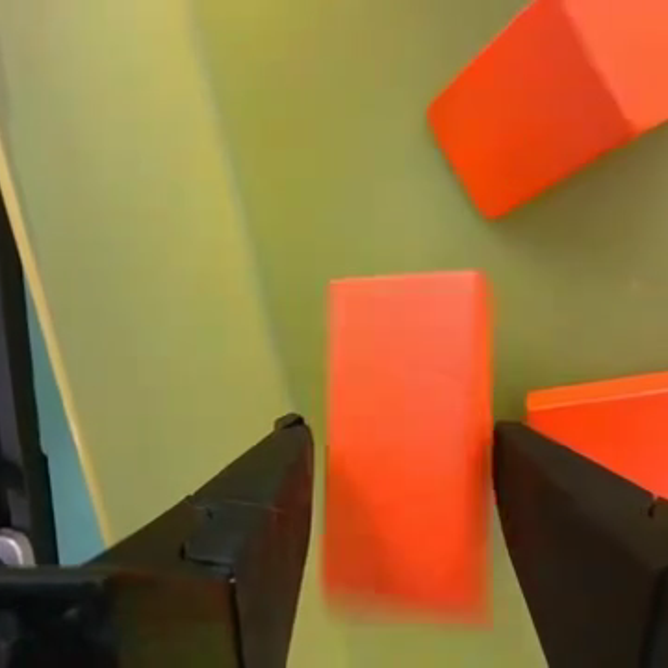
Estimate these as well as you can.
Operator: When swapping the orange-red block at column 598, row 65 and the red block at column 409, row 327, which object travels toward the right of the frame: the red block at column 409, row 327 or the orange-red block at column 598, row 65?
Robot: the red block
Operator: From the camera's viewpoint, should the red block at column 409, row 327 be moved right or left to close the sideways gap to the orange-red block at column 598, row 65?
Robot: right
